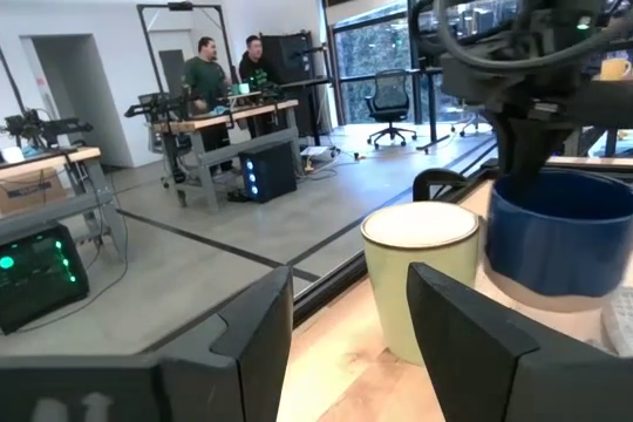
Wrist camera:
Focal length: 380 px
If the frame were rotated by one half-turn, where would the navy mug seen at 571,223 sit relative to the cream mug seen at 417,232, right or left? left
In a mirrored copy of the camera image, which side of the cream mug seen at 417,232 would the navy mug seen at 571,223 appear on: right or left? left
